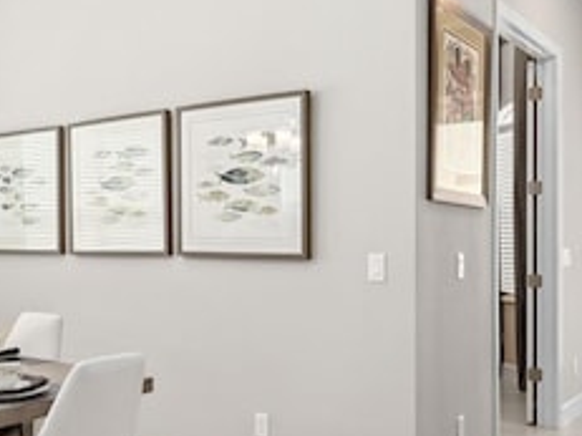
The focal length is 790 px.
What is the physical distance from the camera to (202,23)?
381 cm

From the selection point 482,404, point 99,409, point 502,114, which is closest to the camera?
point 99,409

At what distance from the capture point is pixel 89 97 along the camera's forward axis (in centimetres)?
423

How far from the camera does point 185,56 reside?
3.86 meters

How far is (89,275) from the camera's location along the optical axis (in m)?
4.25

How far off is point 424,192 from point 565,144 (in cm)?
231

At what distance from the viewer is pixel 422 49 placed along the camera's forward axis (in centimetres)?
329

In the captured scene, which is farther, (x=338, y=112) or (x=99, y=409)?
(x=338, y=112)

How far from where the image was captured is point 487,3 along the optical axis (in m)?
4.02

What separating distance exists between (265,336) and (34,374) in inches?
49.4

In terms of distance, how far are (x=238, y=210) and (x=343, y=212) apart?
0.54 m

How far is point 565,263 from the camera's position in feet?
17.2

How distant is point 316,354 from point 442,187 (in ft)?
2.91

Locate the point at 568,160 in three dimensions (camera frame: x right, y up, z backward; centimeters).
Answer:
(173, 36, -533)

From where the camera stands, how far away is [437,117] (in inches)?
133

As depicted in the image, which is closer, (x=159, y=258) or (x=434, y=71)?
(x=434, y=71)

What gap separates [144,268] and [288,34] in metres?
1.39

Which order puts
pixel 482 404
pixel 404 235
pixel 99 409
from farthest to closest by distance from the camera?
pixel 482 404, pixel 404 235, pixel 99 409

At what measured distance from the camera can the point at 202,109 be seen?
3764 millimetres

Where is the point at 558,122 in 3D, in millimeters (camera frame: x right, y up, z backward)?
(1608, 582, -5153)

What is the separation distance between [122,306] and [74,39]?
1.53 meters

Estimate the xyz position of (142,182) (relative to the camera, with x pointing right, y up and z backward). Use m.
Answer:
(-0.78, 0.18, -3.99)

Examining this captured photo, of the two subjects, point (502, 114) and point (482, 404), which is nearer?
point (482, 404)
